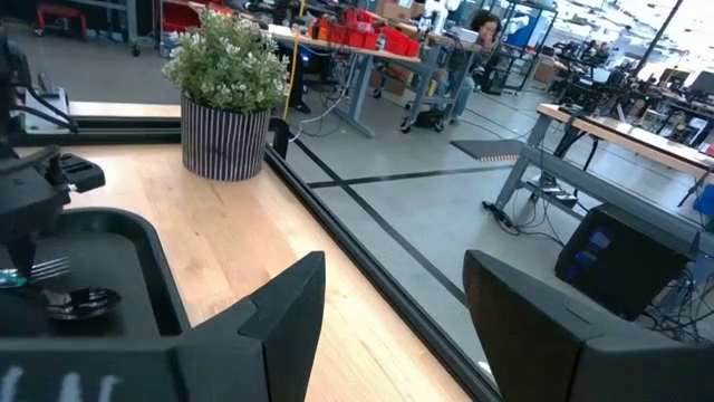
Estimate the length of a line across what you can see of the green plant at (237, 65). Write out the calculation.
Real span ≈ 15.5 cm
Edges: (173, 49), (285, 77)
Apparent span = √((285 - 173)² + (77 - 49)²) = 115 px
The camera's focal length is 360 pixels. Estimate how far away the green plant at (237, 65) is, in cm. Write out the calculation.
Distance from the camera = focal length × real span / apparent span = 360 × 15.5 / 115 = 48.5 cm
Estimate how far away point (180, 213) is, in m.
0.479
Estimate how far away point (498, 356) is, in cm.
8.3
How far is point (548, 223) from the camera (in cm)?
287.1
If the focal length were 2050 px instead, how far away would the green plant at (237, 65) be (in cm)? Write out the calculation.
Distance from the camera = focal length × real span / apparent span = 2050 × 15.5 / 115 = 276.3 cm
